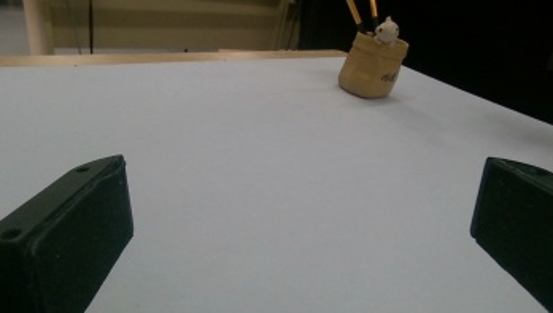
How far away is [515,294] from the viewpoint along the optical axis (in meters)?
0.214

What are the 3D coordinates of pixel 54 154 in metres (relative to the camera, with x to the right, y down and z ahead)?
(-0.155, -0.001, 0.234)

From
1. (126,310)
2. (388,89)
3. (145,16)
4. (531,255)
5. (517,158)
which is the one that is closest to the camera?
(531,255)

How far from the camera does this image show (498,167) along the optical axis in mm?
90

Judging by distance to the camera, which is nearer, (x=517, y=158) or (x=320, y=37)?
(x=517, y=158)

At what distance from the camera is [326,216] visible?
0.791 feet

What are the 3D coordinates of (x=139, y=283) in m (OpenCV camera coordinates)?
(-0.067, 0.062, 0.165)

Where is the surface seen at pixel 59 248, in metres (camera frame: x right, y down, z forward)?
(-0.040, 0.017, 0.061)

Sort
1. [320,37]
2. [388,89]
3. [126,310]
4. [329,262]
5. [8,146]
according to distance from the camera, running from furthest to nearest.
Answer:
[320,37] → [388,89] → [8,146] → [329,262] → [126,310]

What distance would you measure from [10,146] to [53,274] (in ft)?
0.744

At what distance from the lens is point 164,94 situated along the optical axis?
1.175 ft

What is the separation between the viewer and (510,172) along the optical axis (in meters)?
0.087

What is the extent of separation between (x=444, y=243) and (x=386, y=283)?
70mm

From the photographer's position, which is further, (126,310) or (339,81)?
(339,81)

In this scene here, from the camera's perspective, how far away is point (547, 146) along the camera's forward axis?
46.2 cm

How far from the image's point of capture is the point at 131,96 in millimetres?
336

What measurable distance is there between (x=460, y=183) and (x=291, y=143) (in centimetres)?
16.2

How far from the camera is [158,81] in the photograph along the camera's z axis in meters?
0.382

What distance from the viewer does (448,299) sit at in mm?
200

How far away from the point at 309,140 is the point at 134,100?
0.175 meters

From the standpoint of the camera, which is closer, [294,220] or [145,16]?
[294,220]

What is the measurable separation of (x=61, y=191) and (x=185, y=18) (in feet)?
5.708

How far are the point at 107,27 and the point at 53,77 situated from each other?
128.8cm
